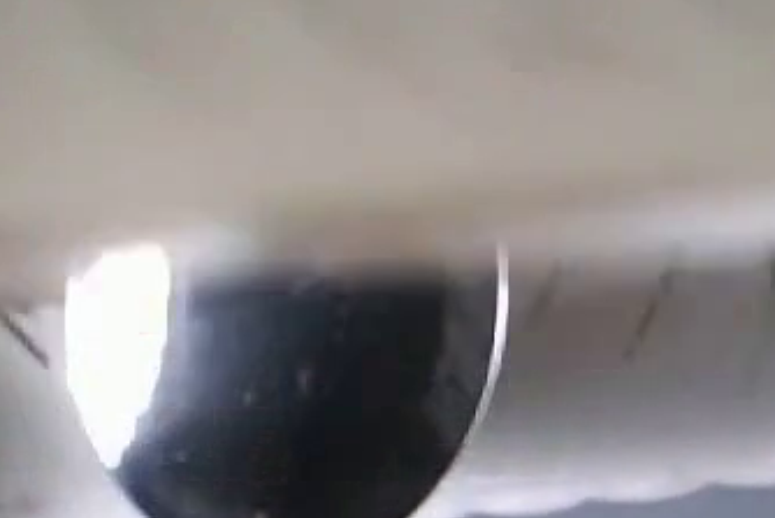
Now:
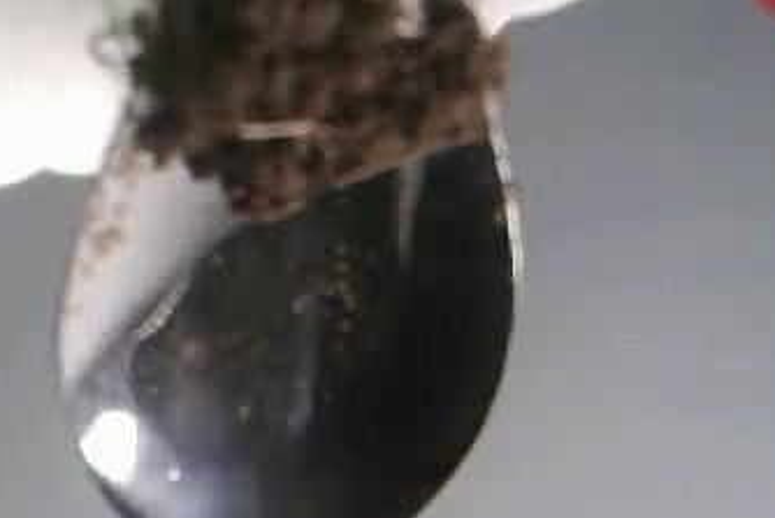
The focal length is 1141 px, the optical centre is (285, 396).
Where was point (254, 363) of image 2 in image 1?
moved
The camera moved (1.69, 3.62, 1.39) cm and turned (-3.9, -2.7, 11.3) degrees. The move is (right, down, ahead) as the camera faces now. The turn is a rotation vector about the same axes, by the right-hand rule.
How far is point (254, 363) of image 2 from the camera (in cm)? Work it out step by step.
Same point in image 1: it moved, so can't triangulate
Depth ~ 10.6 cm
